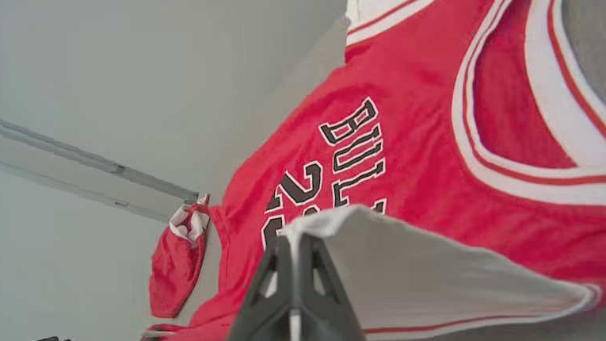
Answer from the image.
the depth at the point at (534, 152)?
0.200m
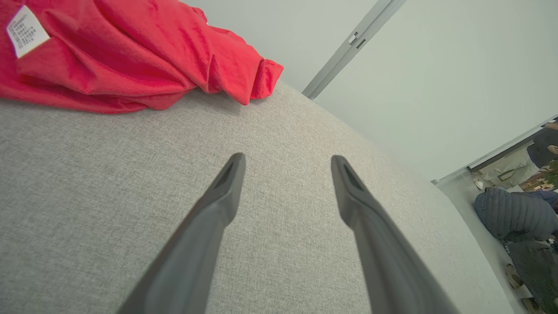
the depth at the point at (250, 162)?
0.229m
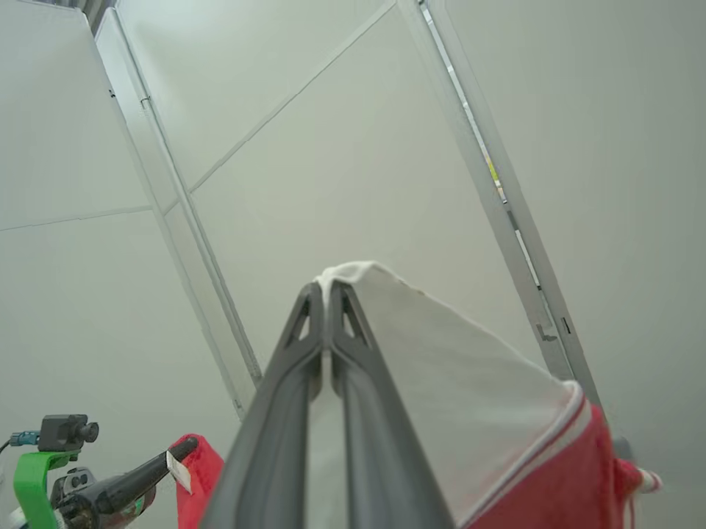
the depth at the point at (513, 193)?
0.705m
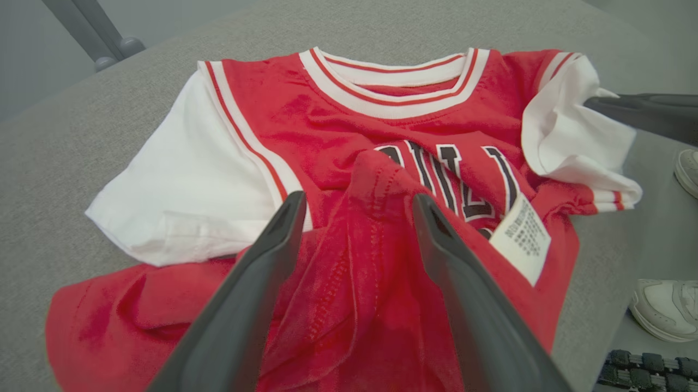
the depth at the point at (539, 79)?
0.189m
